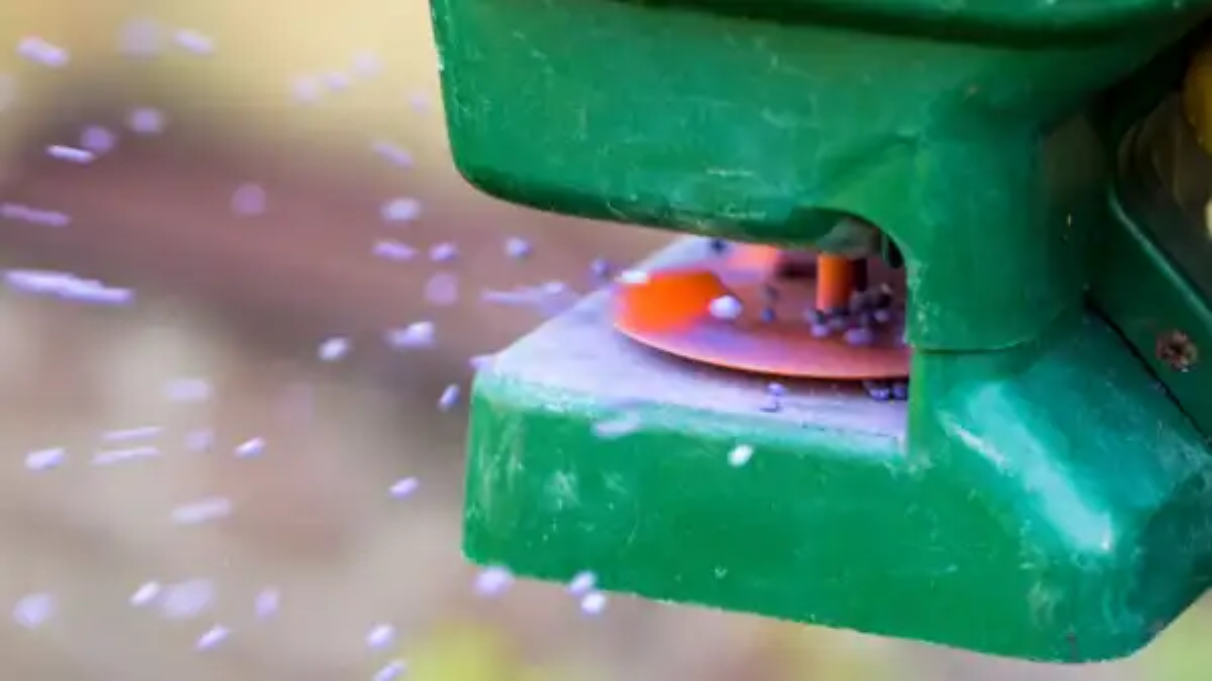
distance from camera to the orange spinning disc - 112.6 centimetres
